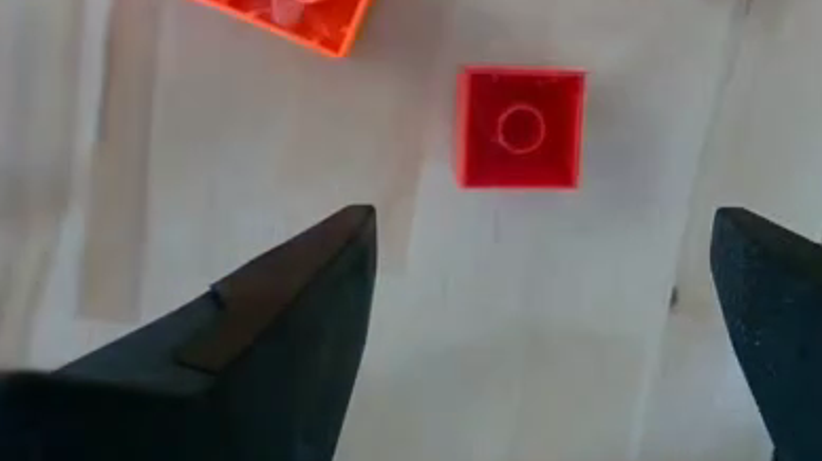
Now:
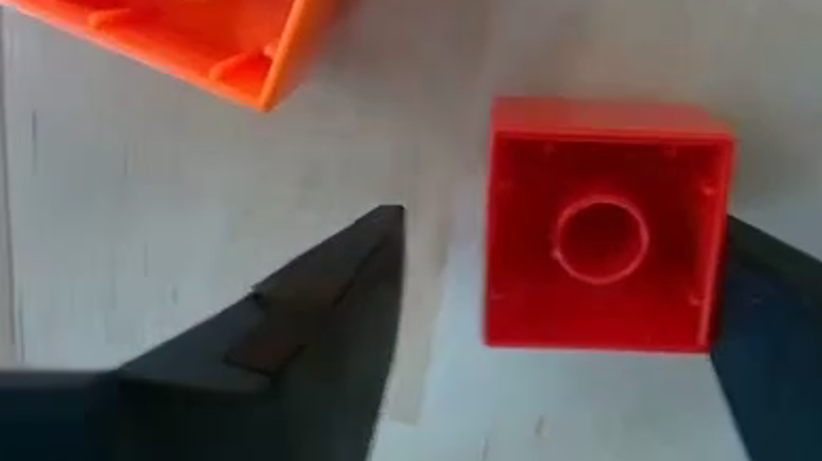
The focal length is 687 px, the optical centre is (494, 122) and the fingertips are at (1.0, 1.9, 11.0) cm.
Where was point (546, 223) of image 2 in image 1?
[493, 121]
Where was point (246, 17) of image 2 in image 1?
[324, 17]
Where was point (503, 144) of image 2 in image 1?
[470, 77]
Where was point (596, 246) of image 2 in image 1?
[519, 134]
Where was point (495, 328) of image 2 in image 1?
[469, 177]
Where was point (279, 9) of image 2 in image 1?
[348, 9]
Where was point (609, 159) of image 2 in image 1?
[523, 86]
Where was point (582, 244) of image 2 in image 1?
[511, 133]
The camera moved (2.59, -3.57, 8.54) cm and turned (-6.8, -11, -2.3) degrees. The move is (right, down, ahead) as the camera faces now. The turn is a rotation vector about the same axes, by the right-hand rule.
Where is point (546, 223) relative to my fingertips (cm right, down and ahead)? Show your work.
In image 1: (493, 121)
Lens distortion: small
Corrected for the turn = (493, 121) rotated by (6.8, 11, 2.3) degrees = (629, 41)
Shift in y = 41 − 223 = -182 px
Pixels from centre = 41 − 122 = -81 px
Depth = (focal length × move down − pixels from centre × move ahead) / shift = (687 × (-3.57) − (-81) × 8.54) / (-182) = (-2452.59 − (-691.74)) / (-182) = -1760.85 / (-182) = 9.7 cm
Right of the camera = (x − centre x) × depth / focal length = (546 − 494) × 9.7 / 687 = 0.7 cm
Down from the camera = (y − centre y) × depth / focal length = (223 − 122) × 9.7 / 687 = 1.4 cm
Offset = (right, down, depth) − fingertips = (0.7, 1.4, 9.7) − (1.0, 1.9, 11.0) = (-0.3, -0.5, -1.3) cm
Is that point where the fingertips would close? yes
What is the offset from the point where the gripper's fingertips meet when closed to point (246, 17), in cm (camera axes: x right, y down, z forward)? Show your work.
In image 1: (324, 17)
Lens distortion: small
Corrected for the turn = (324, 17) rotated by (6.8, 11, 2.3) degrees = (463, -69)
Shift in x = 463 − 246 = 217 px
Pixels from centre = 463 − 494 = -31 px
Depth = (focal length × move right − pixels from centre × move ahead) / shift = (687 × 2.59 − (-31) × 8.54) / 217 = (1779.33 − (-264.74)) / 217 = 2044.07 / 217 = 9.4 cm
Right of the camera = (x − centre x) × depth / focal length = (246 − 494) × 9.4 / 687 = -3.4 cm
Down from the camera = (y − centre y) × depth / focal length = (17 − 122) × 9.4 / 687 = -1.4 cm
Offset = (right, down, depth) − fingertips = (-3.4, -1.4, 9.4) − (1.0, 1.9, 11.0) = (-4.4, -3.3, -1.6) cm
Is that point where the fingertips would close? no
